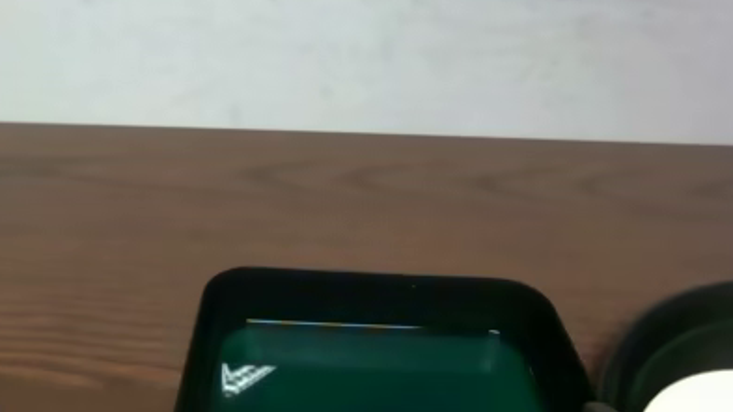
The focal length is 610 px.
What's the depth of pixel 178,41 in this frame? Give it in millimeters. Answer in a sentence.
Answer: That's 541 mm.
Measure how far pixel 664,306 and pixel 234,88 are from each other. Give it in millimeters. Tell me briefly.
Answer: approx 396 mm
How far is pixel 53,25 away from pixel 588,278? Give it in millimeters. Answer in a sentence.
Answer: It's about 491 mm.
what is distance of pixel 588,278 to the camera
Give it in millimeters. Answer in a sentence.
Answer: The camera is 432 mm from pixel 588,278.
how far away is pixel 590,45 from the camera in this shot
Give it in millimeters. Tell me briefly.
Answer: Roughly 590 mm from the viewpoint.
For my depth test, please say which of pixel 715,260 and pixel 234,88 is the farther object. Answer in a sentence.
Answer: The more distant is pixel 234,88.
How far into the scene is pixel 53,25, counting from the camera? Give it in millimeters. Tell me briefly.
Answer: 520 mm.
